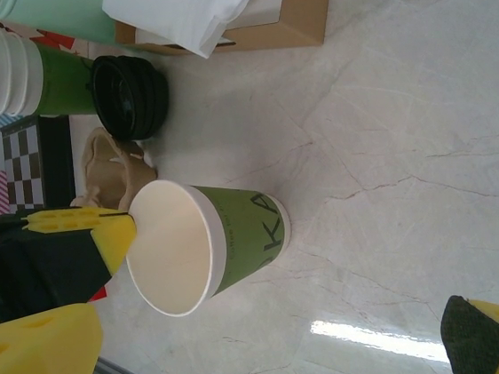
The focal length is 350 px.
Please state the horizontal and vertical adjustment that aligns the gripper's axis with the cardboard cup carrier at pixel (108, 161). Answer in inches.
left: 7.8 inches / down: 3.4 inches
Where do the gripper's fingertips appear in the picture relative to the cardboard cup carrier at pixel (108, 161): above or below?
below
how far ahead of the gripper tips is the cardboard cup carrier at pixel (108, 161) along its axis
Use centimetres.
33.1 centimetres
